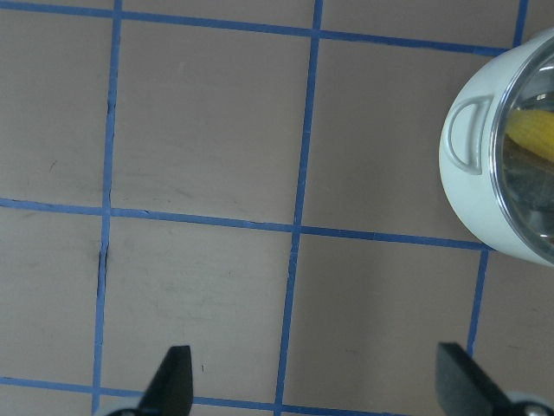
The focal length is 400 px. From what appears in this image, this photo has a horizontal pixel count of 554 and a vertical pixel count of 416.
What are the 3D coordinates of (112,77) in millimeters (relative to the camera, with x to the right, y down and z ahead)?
(-204, -157, 486)

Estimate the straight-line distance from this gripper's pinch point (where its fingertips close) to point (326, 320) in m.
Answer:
0.367

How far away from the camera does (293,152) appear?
1.621 ft

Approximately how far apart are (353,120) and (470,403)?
16.05 inches

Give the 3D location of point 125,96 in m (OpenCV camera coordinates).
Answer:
(-0.190, -0.135, 0.488)

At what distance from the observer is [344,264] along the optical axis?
1.664 ft

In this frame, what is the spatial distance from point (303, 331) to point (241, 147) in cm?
24.6

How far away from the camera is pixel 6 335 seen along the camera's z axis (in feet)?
1.698

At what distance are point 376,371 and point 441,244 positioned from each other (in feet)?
0.605

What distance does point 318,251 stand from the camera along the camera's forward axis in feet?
1.659

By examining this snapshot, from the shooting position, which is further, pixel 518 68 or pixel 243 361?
pixel 243 361

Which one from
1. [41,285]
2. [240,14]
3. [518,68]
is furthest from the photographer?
[41,285]

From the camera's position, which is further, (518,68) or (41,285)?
(41,285)

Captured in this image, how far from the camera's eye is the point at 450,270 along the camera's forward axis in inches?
19.98

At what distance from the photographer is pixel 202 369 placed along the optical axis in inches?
20.49

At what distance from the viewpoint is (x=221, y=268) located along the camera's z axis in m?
0.508

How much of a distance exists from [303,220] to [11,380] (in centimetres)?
43.8

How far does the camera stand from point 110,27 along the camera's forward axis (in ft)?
1.576

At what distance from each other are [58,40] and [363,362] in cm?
55.2

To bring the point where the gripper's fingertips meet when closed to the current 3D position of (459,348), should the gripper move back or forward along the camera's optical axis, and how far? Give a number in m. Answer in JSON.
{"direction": "back", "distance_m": 0.022}

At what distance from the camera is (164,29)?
0.480 meters

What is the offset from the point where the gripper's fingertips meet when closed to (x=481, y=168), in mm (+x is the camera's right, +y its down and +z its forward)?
(175, -95, 213)

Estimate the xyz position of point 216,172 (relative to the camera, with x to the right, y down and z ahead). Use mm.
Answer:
(-79, -44, 497)

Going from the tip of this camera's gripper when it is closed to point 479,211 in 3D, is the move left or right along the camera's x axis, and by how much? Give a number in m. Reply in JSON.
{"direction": "right", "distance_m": 0.189}

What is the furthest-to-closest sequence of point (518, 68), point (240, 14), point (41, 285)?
point (41, 285), point (240, 14), point (518, 68)

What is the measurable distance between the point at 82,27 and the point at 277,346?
46.1 centimetres

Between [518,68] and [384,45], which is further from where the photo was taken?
[384,45]
